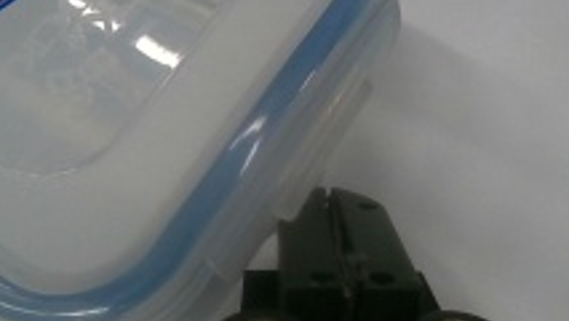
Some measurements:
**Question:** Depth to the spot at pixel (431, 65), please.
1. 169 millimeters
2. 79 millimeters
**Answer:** 1

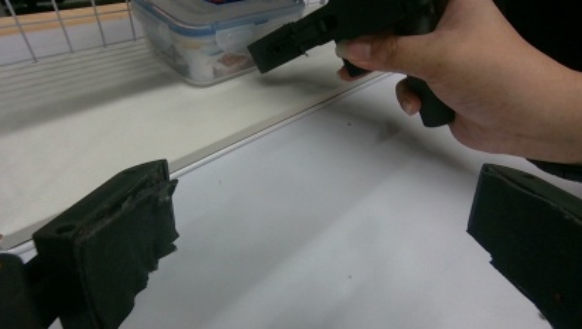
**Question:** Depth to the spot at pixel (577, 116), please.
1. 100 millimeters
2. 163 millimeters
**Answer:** 2

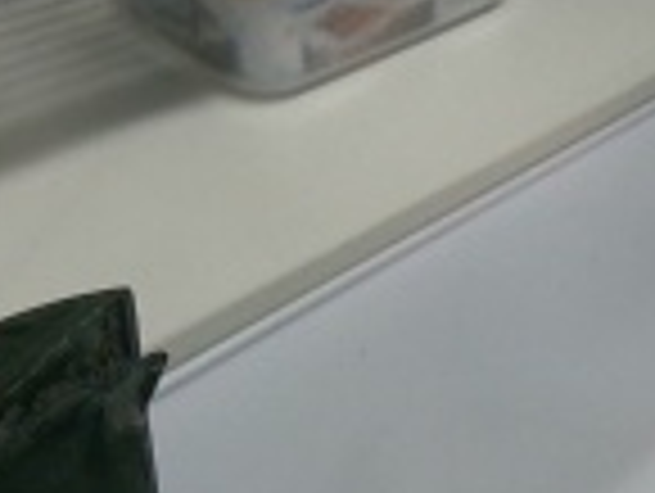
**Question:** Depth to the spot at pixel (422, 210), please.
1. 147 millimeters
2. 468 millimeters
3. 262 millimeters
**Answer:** 3

